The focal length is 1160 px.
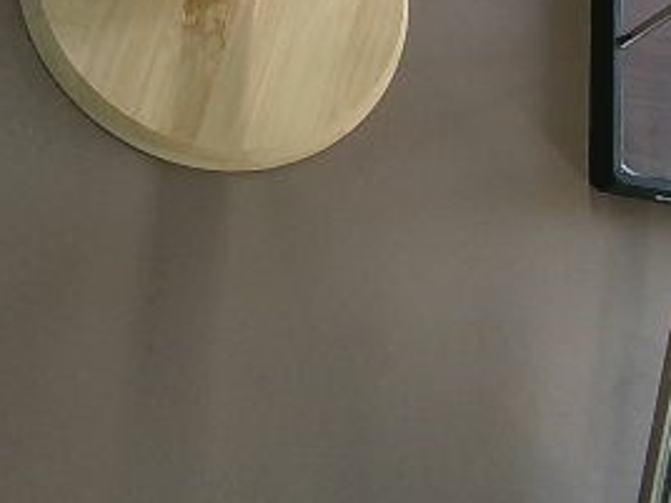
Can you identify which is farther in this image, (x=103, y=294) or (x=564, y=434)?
(x=564, y=434)

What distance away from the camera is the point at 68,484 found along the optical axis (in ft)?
1.272

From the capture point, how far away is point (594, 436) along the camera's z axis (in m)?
0.451

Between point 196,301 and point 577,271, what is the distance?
0.508ft

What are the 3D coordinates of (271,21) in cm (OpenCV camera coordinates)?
(-2.4, -8.7, 43.2)

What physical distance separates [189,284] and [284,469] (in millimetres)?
72

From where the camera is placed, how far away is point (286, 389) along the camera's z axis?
16.41 inches

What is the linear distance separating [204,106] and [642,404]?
20.7 cm

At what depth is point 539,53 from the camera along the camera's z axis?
18.95 inches

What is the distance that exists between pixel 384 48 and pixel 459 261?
88 mm

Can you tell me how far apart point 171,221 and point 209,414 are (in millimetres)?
69

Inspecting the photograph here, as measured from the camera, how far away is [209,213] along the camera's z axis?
1.382ft

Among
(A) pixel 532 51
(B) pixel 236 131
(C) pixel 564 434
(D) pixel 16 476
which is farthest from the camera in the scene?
(A) pixel 532 51

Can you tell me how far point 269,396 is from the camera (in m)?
0.414

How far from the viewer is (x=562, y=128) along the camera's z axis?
47.7cm

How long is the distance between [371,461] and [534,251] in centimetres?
10.7

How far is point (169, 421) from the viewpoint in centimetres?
40.2

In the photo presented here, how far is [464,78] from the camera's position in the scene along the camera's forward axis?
46.7 cm

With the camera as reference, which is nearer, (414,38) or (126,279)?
(126,279)

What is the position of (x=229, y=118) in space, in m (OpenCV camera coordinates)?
(-0.039, -0.048, 0.419)

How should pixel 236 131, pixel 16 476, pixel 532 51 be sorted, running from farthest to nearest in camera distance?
pixel 532 51 → pixel 236 131 → pixel 16 476

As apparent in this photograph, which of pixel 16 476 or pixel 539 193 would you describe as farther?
pixel 539 193

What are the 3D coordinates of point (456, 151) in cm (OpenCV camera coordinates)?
(4.8, -4.0, 45.9)
